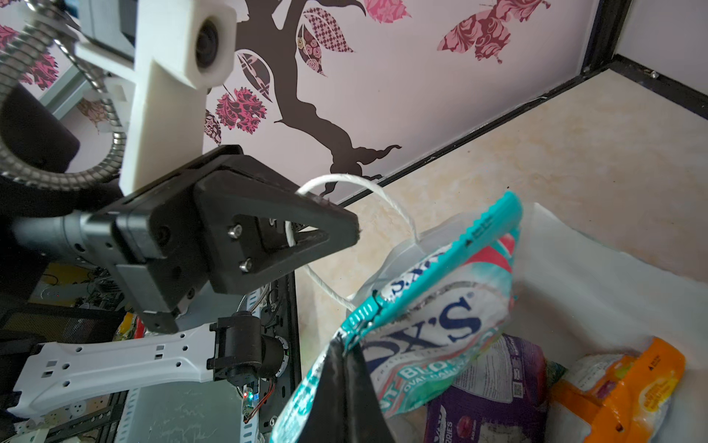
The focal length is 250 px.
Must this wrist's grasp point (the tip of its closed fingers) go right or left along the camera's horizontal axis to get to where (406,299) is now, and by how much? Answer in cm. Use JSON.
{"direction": "right", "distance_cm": 2.3}

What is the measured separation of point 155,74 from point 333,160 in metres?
0.48

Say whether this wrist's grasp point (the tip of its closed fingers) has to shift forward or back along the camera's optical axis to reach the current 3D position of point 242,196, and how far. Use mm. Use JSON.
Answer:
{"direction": "forward", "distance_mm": 27}

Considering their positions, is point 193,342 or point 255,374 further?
point 255,374

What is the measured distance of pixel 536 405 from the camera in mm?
233

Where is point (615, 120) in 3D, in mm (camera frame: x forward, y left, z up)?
(401, -441, 135)

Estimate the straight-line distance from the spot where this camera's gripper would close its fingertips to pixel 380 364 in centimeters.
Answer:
1.7

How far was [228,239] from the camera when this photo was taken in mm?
130

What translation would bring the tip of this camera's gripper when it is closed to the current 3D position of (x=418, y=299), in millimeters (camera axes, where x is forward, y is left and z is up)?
(-3, -29, 20)

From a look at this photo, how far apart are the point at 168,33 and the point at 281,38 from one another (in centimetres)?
34.5

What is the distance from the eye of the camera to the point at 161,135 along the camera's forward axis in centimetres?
11.7

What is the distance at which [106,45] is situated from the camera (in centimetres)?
9.9

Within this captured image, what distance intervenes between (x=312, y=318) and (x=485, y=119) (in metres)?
0.55

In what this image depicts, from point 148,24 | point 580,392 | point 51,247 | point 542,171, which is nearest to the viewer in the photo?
point 148,24

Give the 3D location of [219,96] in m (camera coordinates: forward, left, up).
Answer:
(0.428, 0.214, 0.183)

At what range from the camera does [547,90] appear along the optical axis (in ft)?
1.76

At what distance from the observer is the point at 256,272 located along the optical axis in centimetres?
14.3

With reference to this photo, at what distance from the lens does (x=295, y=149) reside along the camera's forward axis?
0.53m

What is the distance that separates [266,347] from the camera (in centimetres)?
41.8

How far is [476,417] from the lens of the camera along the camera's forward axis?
0.21 m

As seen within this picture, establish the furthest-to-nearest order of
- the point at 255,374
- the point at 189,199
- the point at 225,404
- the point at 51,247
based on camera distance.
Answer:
the point at 225,404 > the point at 255,374 > the point at 51,247 > the point at 189,199

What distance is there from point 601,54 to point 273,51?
1.981ft

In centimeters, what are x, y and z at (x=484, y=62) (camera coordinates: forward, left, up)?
(47.0, -26.7, 26.1)

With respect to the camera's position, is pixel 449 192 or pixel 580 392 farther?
pixel 449 192

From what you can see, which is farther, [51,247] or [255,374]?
[255,374]

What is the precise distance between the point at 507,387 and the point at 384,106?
44.5cm

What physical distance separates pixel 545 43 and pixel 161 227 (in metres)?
0.65
